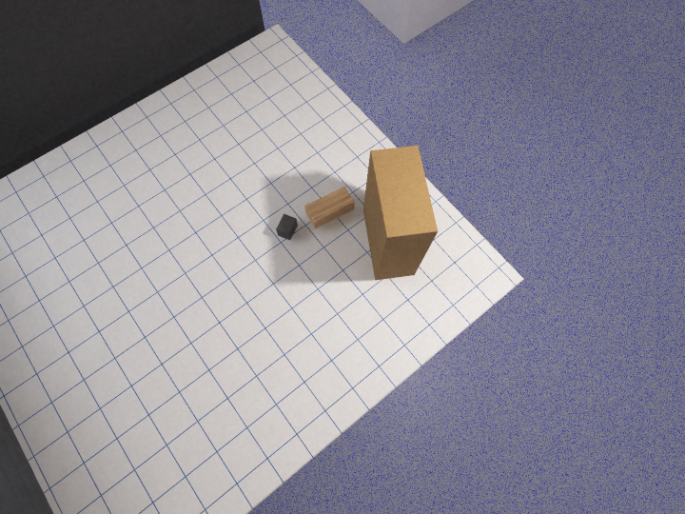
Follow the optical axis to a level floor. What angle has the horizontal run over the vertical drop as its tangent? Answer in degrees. 20
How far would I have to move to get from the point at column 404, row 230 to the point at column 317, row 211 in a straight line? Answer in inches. 8.8
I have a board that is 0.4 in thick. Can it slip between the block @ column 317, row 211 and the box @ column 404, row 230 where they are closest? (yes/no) yes
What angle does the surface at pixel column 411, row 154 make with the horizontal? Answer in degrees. 0
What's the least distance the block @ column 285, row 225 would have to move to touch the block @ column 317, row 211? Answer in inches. 0.9
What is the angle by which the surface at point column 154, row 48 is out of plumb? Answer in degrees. 0
